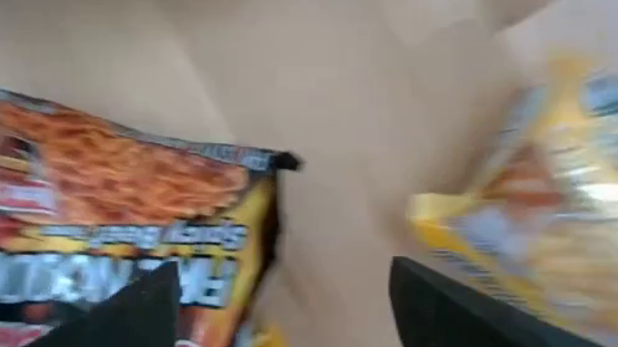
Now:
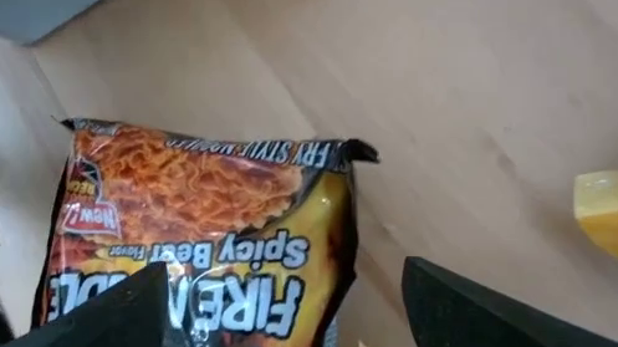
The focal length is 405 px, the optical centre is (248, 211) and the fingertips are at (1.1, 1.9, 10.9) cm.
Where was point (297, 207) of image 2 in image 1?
[242, 201]
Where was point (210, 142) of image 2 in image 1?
[160, 137]
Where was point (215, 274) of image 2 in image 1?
[157, 253]
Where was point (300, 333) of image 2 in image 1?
[234, 304]
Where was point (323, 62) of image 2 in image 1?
[240, 74]
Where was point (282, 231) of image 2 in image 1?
[224, 220]
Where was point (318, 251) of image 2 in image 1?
[253, 237]
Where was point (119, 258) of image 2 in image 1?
[53, 237]
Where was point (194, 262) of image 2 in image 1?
[139, 243]
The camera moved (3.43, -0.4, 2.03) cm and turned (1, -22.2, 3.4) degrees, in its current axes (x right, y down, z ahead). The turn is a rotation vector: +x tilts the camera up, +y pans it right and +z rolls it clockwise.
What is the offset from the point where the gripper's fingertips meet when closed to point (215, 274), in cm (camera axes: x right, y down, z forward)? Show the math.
Same point in image 1: (157, 253)
Lens distortion: small
Corrected for the turn = (157, 253) rotated by (-1, 22.2, -3.4) degrees = (319, 260)
Disparity in x = 319 - 215 = 104 px
Pixels from centre = 319 - 248 = 71 px
Depth = (focal length * move right - pixels from centre * move ahead) / disparity = (405 * 3.43 - 71 * 2.03) / 104 = (1389.15 - 144.13) / 104 = 1245.02 / 104 = 12.0 cm
Right of the camera = (x - centre x) * depth / focal length = (215 - 248) * 12.0 / 405 = -1.0 cm
Down from the camera = (y - centre y) * depth / focal length = (274 - 211) * 12.0 / 405 = 1.9 cm
From the fingertips = (right, down, depth) - fingertips = (-1.0, 1.9, 12.0) - (1.1, 1.9, 10.9) = (-2.1, 0.0, 1.1) cm
Between the fingers? maybe
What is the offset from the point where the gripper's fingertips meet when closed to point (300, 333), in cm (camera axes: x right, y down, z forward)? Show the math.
Same point in image 1: (234, 304)
Lens distortion: small
Corrected for the turn = (234, 304) rotated by (-1, 22.2, -3.4) degrees = (404, 314)
Disparity in x = 404 - 300 = 104 px
Pixels from centre = 404 - 248 = 156 px
Depth = (focal length * move right - pixels from centre * move ahead) / disparity = (405 * 3.43 - 156 * 2.03) / 104 = (1389.15 - 316.68) / 104 = 1072.47 / 104 = 10.3 cm
Right of the camera = (x - centre x) * depth / focal length = (300 - 248) * 10.3 / 405 = 1.3 cm
Down from the camera = (y - centre y) * depth / focal length = (333 - 211) * 10.3 / 405 = 3.1 cm
From the fingertips = (right, down, depth) - fingertips = (1.3, 3.1, 10.3) - (1.1, 1.9, 10.9) = (0.2, 1.2, -0.6) cm
Between the fingers? yes
